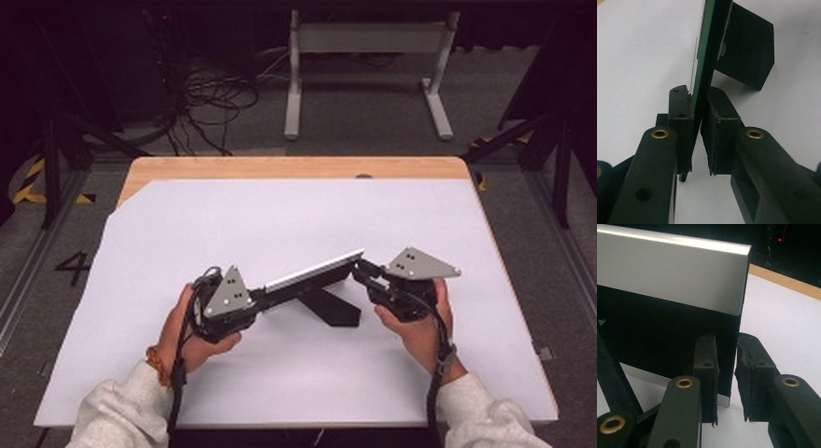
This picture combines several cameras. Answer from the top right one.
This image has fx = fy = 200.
Estimate the distance from the camera to pixel <782, 199>.
Answer:
5.3 cm.
Estimate the distance from the camera to pixel <642, 121>.
Answer:
20.6 cm.
Estimate the distance from the camera to pixel <632, 106>.
Answer:
22.0 cm.
Estimate the distance from the camera to pixel <820, 47>.
Answer:
25.1 cm.
Estimate the distance from the camera to pixel <798, 64>.
Answer:
23.8 cm.
Estimate the distance from the camera to pixel <705, 47>.
Answer:
7.8 cm.
Please tell me the depth of pixel <639, 24> as seen from the camera.
Answer:
32.2 cm.
How far do you reckon pixel <782, 199> is from pixel <632, 106>?
Answer:
19.9 cm.
